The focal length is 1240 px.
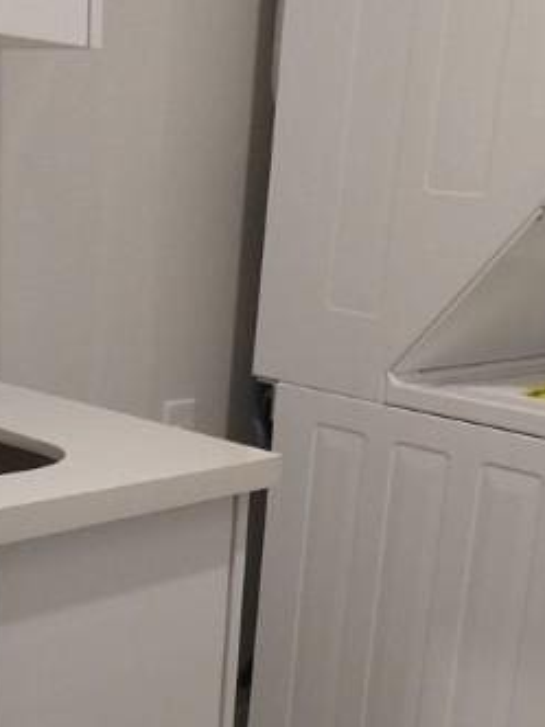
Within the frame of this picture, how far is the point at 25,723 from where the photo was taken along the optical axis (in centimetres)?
130

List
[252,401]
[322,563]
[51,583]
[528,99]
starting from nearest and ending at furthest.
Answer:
[51,583], [528,99], [322,563], [252,401]

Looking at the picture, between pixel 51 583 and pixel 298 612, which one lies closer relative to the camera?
pixel 51 583

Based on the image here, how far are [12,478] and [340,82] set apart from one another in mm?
1067

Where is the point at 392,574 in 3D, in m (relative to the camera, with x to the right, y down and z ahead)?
(0.20, 0.36, 2.09)

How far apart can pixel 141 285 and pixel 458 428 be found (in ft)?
2.19

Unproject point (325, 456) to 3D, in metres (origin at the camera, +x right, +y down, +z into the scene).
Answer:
(0.09, 0.16, 2.18)

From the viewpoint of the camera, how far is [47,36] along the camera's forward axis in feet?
5.15

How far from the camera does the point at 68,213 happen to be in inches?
84.4

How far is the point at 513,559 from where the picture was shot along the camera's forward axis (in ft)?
6.33

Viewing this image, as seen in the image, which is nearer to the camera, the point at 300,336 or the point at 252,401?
the point at 300,336

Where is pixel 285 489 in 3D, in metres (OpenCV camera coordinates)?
(0.02, 0.23, 2.24)

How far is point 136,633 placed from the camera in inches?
55.9

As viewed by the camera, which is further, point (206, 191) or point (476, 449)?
point (206, 191)

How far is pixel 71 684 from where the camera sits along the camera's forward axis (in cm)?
135

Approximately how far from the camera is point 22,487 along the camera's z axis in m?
1.28

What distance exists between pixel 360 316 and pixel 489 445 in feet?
1.07

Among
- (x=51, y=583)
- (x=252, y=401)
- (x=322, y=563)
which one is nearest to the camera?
(x=51, y=583)

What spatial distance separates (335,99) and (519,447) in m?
0.66

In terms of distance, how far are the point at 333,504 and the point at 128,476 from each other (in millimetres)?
863

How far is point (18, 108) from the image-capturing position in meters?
2.03

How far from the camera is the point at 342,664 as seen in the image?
2.17 metres

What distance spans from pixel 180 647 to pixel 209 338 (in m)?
1.05
